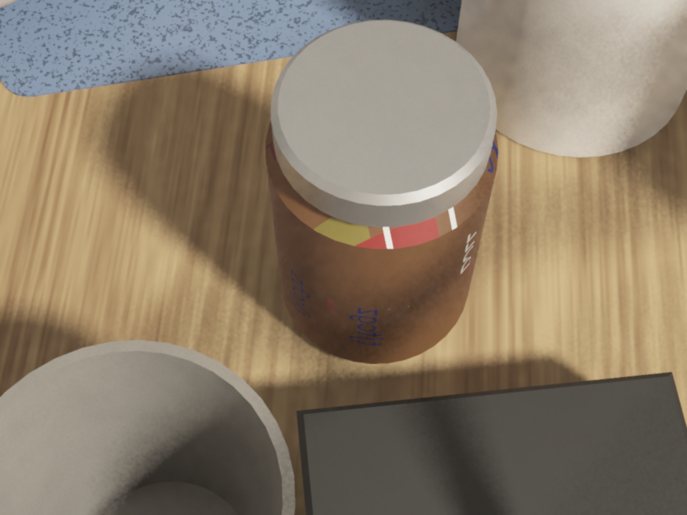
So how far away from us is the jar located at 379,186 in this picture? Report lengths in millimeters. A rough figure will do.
270 mm.
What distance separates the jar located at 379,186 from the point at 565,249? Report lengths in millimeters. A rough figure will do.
132 mm.
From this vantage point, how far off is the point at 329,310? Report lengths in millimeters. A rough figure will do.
328 mm.
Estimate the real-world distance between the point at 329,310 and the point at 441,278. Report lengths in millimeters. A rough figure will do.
37 mm.
